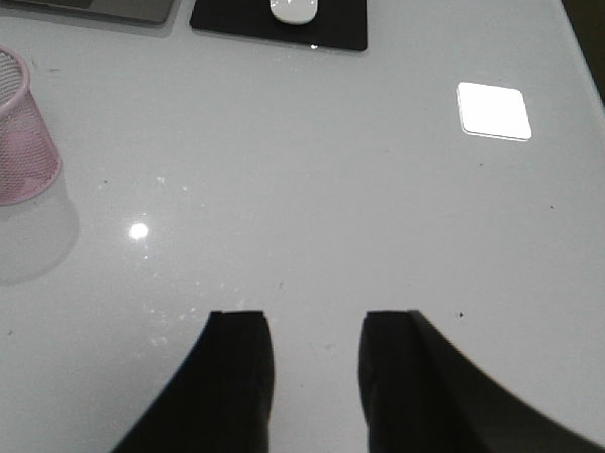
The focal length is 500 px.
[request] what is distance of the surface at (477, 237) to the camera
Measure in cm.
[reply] approximately 45.6 centimetres
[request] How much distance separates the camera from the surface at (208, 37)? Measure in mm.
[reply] approximately 564 millimetres
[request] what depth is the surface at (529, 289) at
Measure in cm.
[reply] approximately 43.3 centimetres
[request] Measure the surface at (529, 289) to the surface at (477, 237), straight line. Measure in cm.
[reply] approximately 6.1 centimetres
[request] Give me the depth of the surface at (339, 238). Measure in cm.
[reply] approximately 43.9 centimetres
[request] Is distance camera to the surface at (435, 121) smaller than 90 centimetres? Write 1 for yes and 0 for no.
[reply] 1
